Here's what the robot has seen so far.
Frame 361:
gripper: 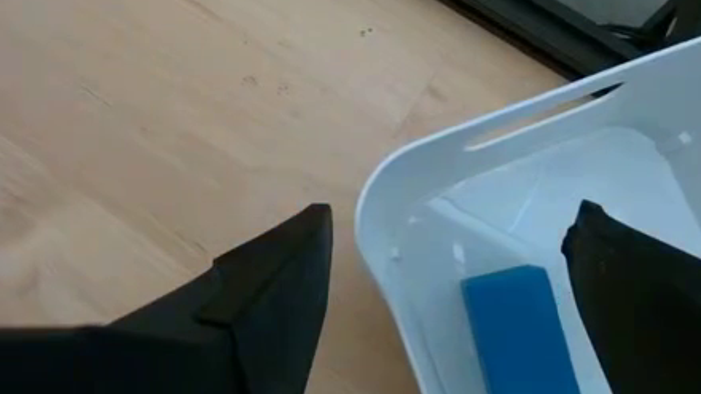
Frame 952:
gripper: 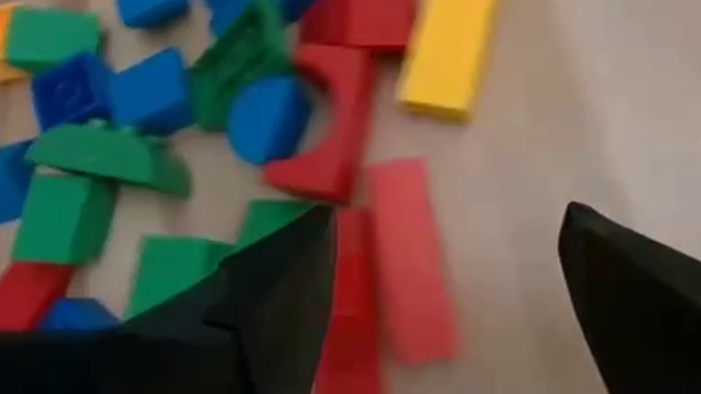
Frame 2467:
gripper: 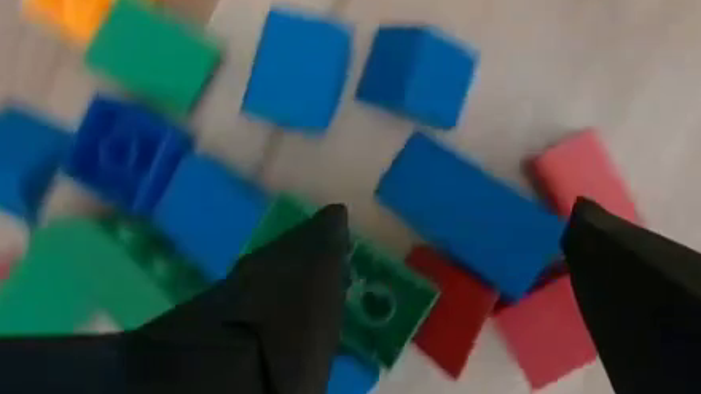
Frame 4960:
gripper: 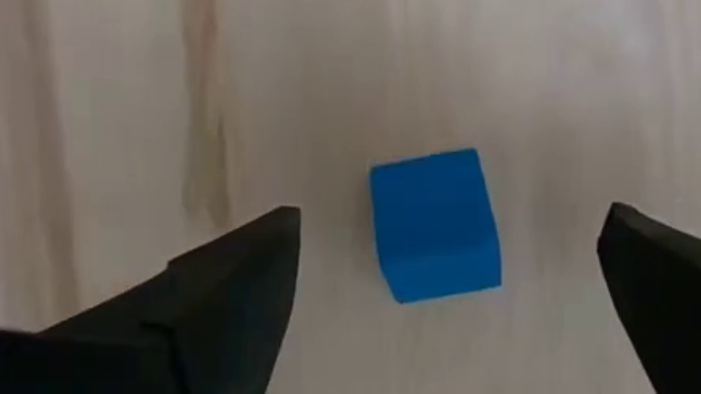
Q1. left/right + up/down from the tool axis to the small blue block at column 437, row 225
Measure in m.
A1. left 0.003 m and down 0.010 m

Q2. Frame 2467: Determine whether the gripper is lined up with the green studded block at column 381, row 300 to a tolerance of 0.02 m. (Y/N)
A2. N

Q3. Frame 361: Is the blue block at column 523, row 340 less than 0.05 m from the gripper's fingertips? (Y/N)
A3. N

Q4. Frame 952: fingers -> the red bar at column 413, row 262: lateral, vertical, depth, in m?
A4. left 0.008 m, down 0.060 m and forward 0.073 m

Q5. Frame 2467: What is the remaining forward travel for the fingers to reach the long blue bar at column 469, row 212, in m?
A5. 0.058 m

